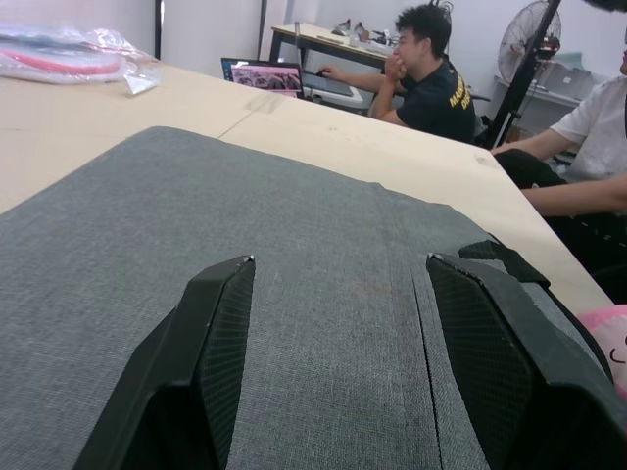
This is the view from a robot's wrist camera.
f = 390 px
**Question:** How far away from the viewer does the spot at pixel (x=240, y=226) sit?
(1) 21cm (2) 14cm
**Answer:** 1

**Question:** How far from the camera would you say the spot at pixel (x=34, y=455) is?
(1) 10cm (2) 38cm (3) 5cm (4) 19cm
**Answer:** 1

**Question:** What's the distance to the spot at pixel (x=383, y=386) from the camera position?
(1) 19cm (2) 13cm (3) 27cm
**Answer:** 2

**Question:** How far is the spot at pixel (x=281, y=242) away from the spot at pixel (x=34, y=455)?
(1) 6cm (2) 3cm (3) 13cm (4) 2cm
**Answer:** 3

